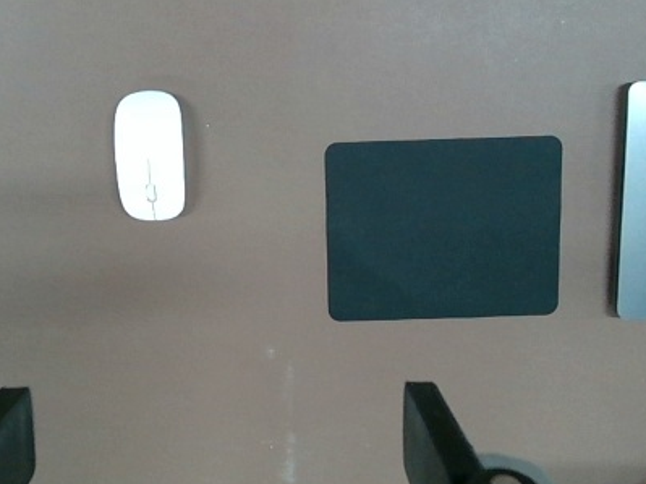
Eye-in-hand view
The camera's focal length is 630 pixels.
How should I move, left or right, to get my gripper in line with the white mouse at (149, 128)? From what I can see, left.
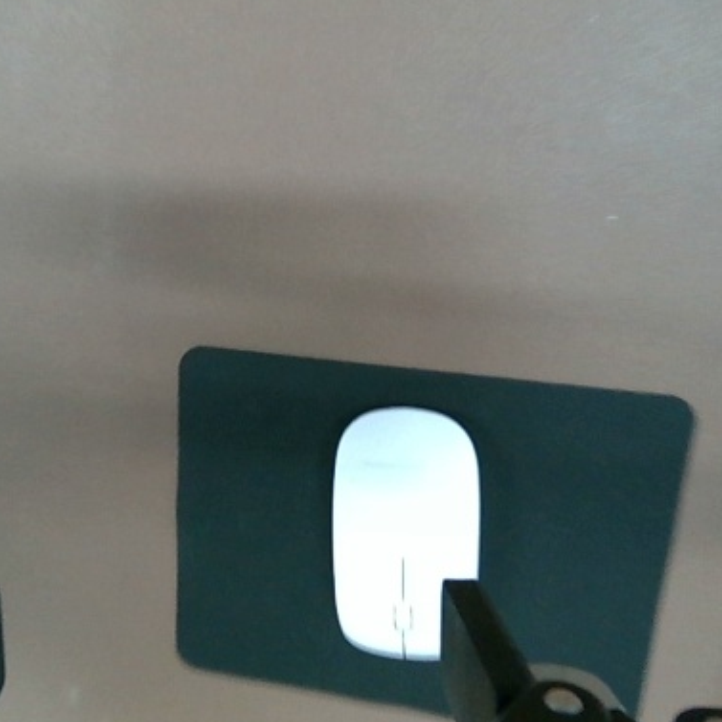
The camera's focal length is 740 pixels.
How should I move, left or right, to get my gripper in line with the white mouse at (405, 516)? From what I can see, right.
